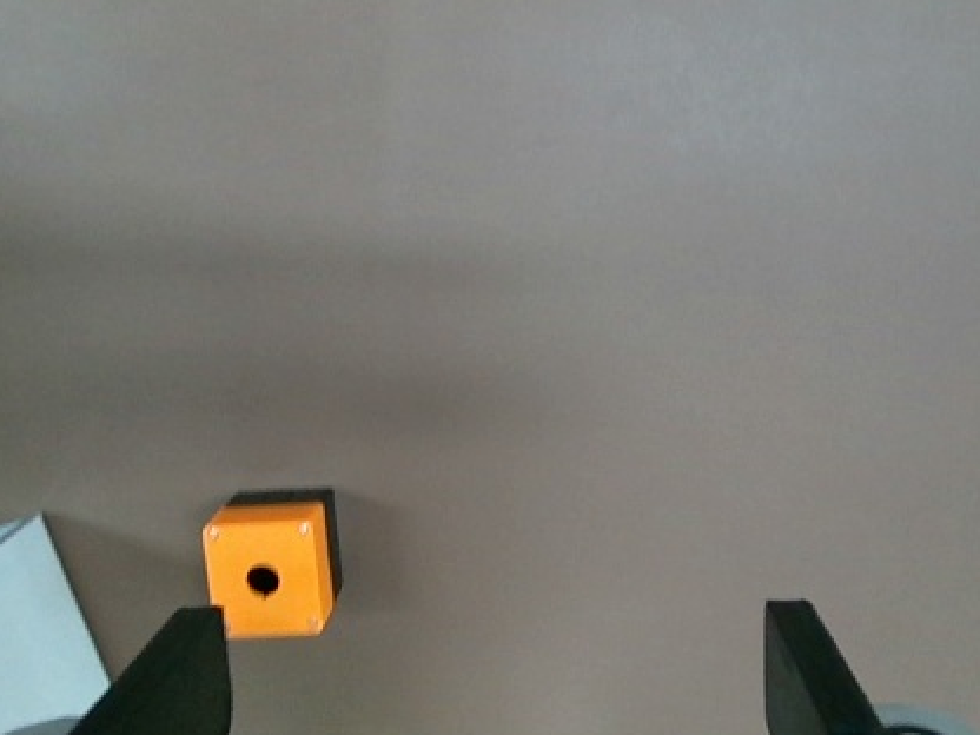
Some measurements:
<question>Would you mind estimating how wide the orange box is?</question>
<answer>8.7 centimetres</answer>
